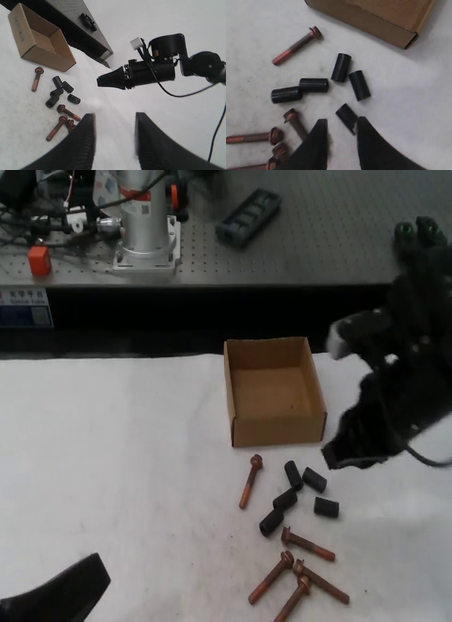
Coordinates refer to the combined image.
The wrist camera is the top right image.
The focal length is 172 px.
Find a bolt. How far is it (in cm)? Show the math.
Pixel: (296, 45)
Endpoints: (273, 59), (319, 30)
Span in the image = sqrt((319 - 273)^2 + (59 - 30)^2) = 54 px
Real span: about 6.8 cm
Distance from the camera = focal length * real span / span in the image = 172 * 6.8 / 54 = 21.7 cm
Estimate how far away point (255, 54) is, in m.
0.225
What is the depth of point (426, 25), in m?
0.208
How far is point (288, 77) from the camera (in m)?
0.215
